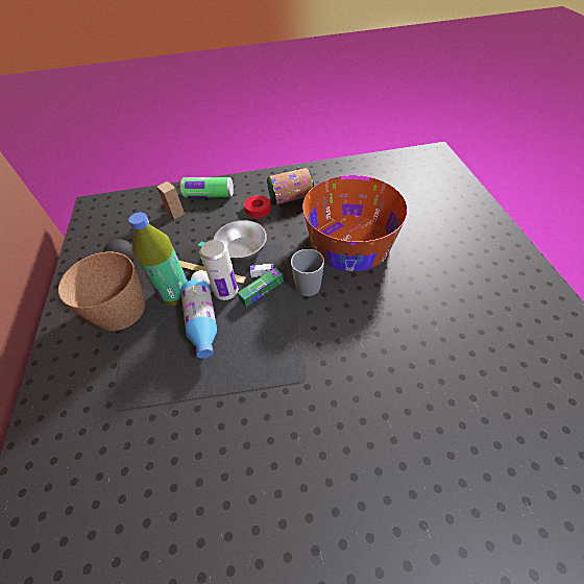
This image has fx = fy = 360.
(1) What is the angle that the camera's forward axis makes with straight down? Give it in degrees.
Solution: 38
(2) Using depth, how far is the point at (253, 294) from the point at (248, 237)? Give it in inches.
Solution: 7.8
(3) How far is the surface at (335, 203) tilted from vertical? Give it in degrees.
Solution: 9
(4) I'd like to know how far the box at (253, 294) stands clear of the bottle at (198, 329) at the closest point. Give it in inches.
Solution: 2.1
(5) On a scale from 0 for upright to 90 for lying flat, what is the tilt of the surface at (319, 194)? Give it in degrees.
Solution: 9
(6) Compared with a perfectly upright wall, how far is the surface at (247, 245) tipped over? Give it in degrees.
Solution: 90
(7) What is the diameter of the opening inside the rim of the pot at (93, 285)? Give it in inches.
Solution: 5.3
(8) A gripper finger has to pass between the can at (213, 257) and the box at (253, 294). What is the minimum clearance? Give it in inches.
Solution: 0.5
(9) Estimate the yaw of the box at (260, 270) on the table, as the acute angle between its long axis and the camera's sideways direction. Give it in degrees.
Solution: 5
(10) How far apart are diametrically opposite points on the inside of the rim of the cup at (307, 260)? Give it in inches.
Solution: 2.5
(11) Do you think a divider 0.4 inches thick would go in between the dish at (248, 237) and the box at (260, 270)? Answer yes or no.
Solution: yes
